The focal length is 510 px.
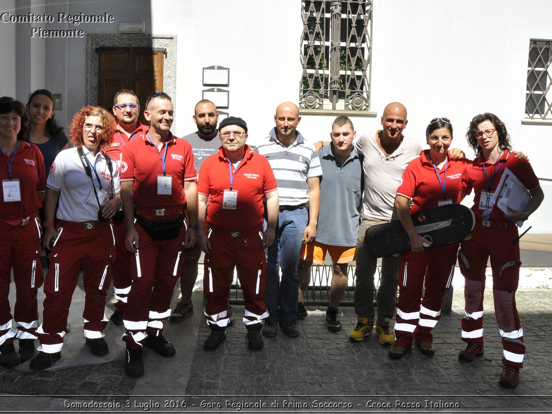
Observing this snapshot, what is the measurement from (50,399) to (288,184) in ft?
8.65

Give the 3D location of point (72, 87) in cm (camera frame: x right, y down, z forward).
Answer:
(-364, -215, 905)

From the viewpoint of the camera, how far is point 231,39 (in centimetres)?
891

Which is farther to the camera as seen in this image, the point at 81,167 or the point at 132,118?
the point at 132,118

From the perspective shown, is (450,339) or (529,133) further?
(529,133)

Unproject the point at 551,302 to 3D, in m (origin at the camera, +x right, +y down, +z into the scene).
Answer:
(3.50, 1.21, 6.57)

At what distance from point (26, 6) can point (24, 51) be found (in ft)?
2.52

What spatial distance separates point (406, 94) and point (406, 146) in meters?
4.86

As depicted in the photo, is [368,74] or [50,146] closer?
[50,146]

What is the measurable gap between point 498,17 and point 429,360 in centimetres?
727

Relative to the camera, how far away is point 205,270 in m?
4.50

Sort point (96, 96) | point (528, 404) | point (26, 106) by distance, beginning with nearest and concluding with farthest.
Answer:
point (528, 404), point (26, 106), point (96, 96)

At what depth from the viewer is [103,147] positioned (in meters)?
4.12

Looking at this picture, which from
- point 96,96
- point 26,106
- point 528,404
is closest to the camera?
point 528,404

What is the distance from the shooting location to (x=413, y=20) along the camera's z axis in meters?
9.21

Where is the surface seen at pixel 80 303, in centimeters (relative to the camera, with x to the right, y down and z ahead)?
(-214, 105, 553)

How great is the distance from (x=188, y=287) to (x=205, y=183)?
1.41m

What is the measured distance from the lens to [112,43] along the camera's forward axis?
9.01 meters

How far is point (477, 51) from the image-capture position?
30.6 feet

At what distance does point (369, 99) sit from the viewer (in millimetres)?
9284

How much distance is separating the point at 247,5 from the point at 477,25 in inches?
163

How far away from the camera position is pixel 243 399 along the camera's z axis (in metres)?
3.61

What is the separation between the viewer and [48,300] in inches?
152
